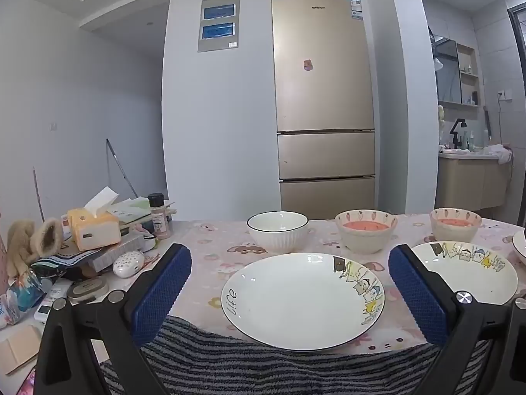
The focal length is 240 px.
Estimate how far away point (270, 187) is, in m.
1.79
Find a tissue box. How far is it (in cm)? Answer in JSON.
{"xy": [91, 232], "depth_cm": 30.2}
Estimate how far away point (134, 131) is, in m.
2.83
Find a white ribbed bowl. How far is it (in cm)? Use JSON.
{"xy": [281, 223], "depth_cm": 49.6}
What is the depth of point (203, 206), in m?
1.81
